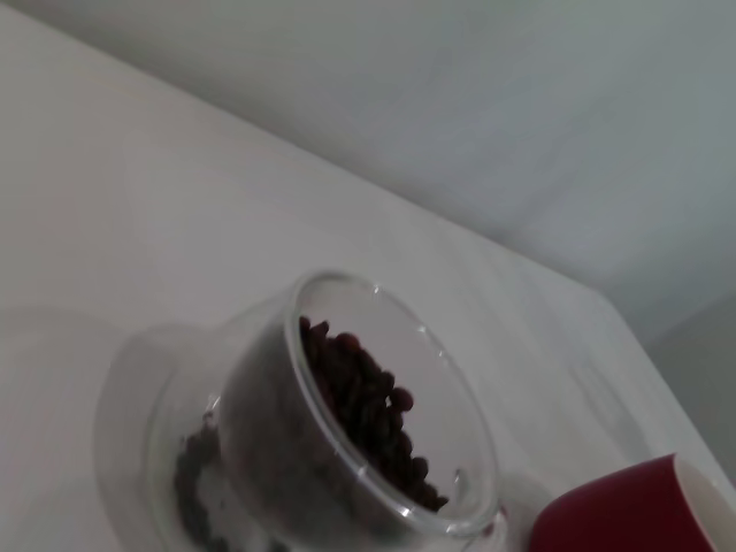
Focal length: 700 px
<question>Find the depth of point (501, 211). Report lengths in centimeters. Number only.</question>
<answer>62.7</answer>
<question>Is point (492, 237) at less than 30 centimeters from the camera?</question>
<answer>no</answer>
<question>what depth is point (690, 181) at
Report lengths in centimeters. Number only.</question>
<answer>71.1</answer>
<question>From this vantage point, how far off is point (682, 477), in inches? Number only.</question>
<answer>13.3</answer>
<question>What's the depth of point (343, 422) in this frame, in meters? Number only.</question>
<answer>0.225</answer>
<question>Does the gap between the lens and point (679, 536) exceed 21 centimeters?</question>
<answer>yes</answer>
